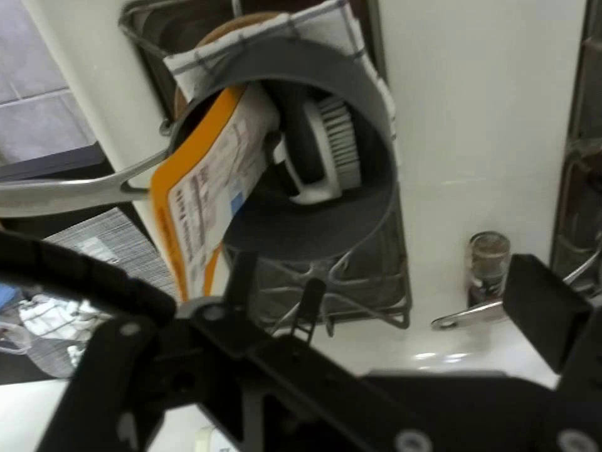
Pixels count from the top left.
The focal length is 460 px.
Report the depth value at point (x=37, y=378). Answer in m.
About 1.031 m from the camera.

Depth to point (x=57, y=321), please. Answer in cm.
85.9 cm.

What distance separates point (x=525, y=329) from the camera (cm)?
Maybe 14.9 cm.

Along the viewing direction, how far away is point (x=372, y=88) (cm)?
The depth is 34.2 cm.

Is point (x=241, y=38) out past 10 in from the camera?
yes

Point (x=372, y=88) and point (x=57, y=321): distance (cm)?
About 77.8 cm, straight-line.

